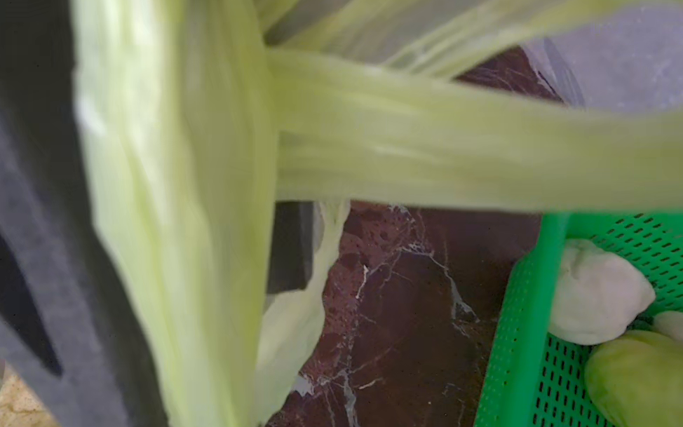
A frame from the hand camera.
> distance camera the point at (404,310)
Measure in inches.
16.2 inches
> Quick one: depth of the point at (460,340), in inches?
16.5 inches
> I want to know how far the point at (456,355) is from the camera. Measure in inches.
16.3 inches
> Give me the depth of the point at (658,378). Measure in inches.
15.3 inches
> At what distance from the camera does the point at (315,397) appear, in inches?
14.4 inches
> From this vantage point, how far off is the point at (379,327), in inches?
15.7 inches
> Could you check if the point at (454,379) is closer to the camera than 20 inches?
yes
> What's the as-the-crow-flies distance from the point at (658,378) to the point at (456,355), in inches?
4.9 inches
